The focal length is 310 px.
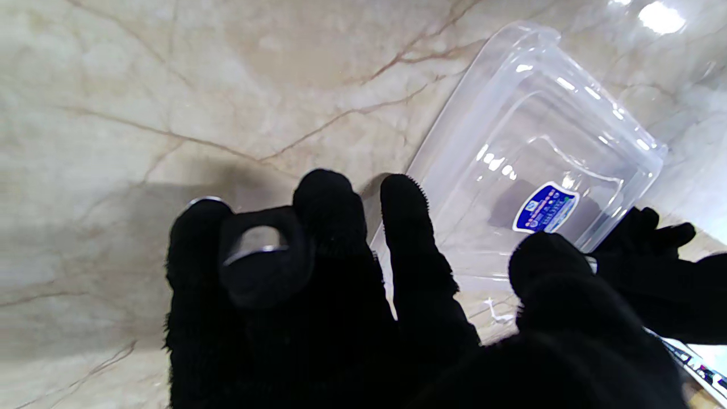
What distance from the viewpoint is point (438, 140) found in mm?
147

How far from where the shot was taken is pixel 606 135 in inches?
7.74

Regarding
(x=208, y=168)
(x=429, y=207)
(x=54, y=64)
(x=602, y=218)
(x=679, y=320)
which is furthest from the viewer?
(x=602, y=218)

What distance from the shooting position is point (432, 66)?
125 mm

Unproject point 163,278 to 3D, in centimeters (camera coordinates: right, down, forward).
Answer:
(-8.4, 3.2, 13.0)

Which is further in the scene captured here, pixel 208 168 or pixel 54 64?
pixel 208 168

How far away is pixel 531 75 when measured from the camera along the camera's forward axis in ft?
0.483

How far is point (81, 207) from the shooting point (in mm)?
103

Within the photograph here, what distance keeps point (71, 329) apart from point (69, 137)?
0.087 m

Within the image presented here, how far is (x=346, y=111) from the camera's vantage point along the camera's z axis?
4.78 inches

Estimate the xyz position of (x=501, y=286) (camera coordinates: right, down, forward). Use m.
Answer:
(0.112, 0.067, 0.252)

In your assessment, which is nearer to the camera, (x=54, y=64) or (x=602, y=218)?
(x=54, y=64)

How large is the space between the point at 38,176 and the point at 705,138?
0.422 m

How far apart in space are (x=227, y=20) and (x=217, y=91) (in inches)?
0.84

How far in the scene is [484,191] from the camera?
18.0cm

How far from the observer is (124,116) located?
0.308ft

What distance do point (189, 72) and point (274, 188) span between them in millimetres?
50

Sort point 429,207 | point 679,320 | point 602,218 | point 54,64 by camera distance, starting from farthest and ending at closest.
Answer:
point 602,218 → point 679,320 → point 429,207 → point 54,64

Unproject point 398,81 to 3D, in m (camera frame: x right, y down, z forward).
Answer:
(0.014, -0.049, 0.123)

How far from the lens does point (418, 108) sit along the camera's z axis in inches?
5.26

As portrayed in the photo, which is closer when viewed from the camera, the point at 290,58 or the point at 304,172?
the point at 290,58

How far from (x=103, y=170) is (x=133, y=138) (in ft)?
0.049
